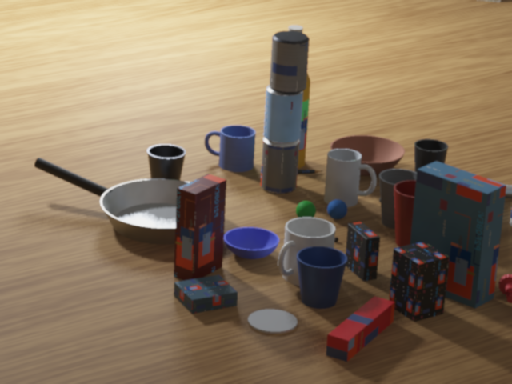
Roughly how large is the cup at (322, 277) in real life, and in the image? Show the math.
Actual size ~ 11.6 cm
Edges: (322, 246), (322, 308)
Size in pixels = 308 - 246 = 62 px
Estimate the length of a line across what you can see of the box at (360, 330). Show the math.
Actual size ~ 5.7 cm
Edges: (349, 316), (370, 341)
Size in pixels = sqrt((370 - 349)**2 + (341 - 316)**2) = 33 px
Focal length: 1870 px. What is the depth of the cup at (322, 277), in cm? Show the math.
Depth = focal length * actual size / size in pixels = 1870 * 11.6 / 62 = 349.9 cm
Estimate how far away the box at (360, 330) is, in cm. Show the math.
Depth = focal length * actual size / size in pixels = 1870 * 5.7 / 33 = 323.0 cm
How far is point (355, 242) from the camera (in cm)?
345.7
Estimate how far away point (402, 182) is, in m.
3.601
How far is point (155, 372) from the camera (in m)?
3.089
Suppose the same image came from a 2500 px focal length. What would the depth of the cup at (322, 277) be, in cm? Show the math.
Depth = focal length * actual size / size in pixels = 2500 * 11.6 / 62 = 467.7 cm
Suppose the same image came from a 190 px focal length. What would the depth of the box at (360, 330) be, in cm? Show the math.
Depth = focal length * actual size / size in pixels = 190 * 5.7 / 33 = 32.8 cm
